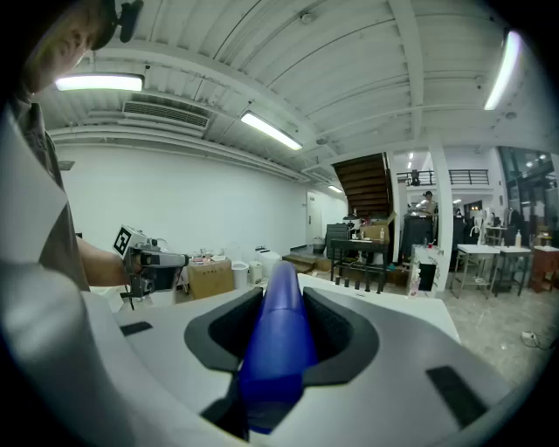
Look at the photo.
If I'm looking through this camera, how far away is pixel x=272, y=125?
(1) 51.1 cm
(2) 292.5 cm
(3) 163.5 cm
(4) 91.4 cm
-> (3) 163.5 cm
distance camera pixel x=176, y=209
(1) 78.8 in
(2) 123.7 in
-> (1) 78.8 in
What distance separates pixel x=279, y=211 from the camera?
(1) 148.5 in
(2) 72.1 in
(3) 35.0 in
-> (1) 148.5 in
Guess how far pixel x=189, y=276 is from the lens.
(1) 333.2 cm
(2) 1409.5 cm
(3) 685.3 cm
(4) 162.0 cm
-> (4) 162.0 cm
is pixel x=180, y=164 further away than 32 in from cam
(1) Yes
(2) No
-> (1) Yes
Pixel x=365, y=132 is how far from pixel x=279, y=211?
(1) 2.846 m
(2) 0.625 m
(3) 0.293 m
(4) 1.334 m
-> (1) 2.846 m
